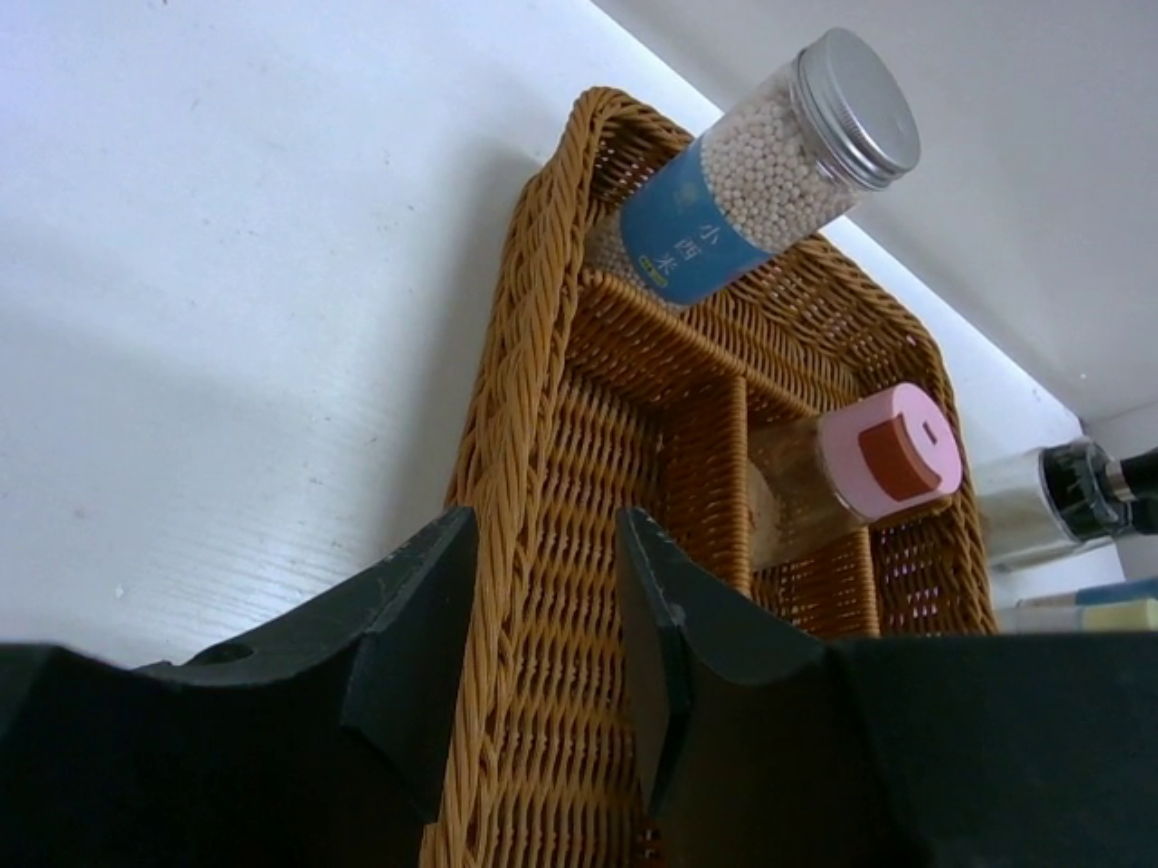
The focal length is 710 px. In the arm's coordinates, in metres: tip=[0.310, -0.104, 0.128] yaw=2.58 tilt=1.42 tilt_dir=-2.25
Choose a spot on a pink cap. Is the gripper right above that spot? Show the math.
Pink cap: pixel (891, 451)
Going straight down, the gripper lands at: (339, 630)
Offset right in the image ≈ 0.157 m
Offset up in the image ≈ 0.067 m
Image right, in the arm's axes = (cos(yaw), sin(yaw)) = (cos(2.58), sin(2.58)) = (-0.846, 0.533)
Image up, in the arm's axes = (-sin(yaw), cos(yaw)) = (-0.533, -0.846)
Move = offset right × image right + offset up × image up = 0.157 × (-0.846, 0.533) + 0.067 × (-0.533, -0.846) = (-0.169, 0.027) m
Target = tip + move = (0.310, -0.104) + (-0.169, 0.027) = (0.141, -0.077) m
Length of the move = √((-0.169)² + 0.027²) = 0.171 m
Lined up (within 0.02 m)? 0.171 ≥ 0.02, so no
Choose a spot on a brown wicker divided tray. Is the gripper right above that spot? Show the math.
Brown wicker divided tray: pixel (612, 402)
Going straight down, the gripper lands at: (339, 630)
Offset right in the image ≈ 0.108 m
Offset up in the image ≈ 0.120 m
Image right, in the arm's axes = (cos(yaw), sin(yaw)) = (cos(2.58), sin(2.58)) = (-0.846, 0.533)
Image up, in the arm's axes = (-sin(yaw), cos(yaw)) = (-0.533, -0.846)
Move = offset right × image right + offset up × image up = 0.108 × (-0.846, 0.533) + 0.120 × (-0.533, -0.846) = (-0.155, -0.044) m
Target = tip + move = (0.310, -0.104) + (-0.155, -0.044) = (0.155, -0.148) m
Length of the move = √((-0.155)² + (-0.044)²) = 0.161 m
Lined up (within 0.02 m)? 0.161 ≥ 0.02, so no
